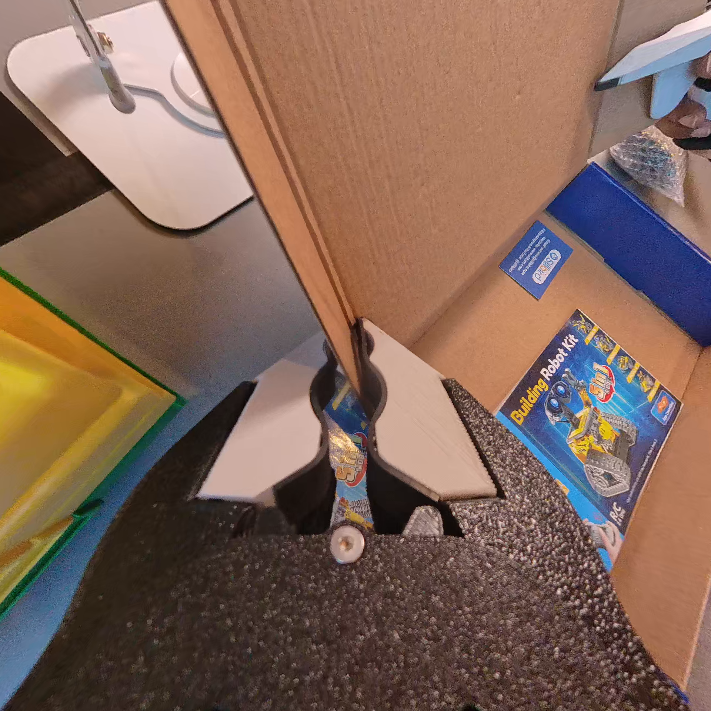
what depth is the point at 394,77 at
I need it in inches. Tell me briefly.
Somewhere near 5 in.
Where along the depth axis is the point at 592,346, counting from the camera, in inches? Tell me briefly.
Around 11 in.
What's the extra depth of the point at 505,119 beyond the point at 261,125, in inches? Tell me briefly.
Something like 4 in.
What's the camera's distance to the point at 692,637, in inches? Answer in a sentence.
Its depth is about 7 in.
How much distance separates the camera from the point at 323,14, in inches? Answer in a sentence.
I'd estimate 4 in.
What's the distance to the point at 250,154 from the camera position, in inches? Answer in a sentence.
It's about 3 in away.
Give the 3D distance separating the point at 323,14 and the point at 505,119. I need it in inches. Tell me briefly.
roughly 5 in
